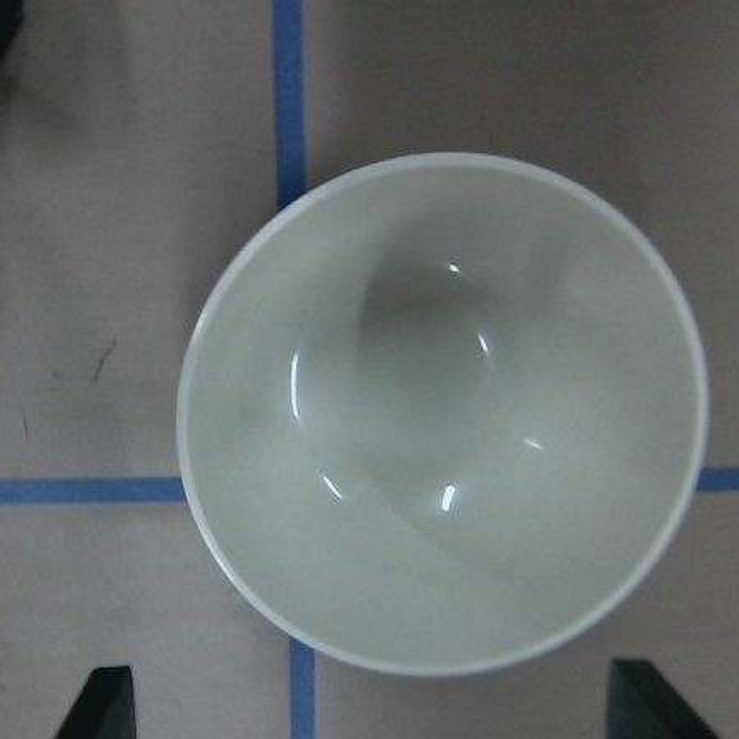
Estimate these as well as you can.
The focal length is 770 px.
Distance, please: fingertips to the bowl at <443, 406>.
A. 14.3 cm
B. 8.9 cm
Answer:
A
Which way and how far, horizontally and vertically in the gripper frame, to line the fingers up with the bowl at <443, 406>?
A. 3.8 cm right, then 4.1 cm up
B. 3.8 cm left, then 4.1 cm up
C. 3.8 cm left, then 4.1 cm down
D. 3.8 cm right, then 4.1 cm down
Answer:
A
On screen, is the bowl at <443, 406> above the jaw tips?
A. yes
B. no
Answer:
A
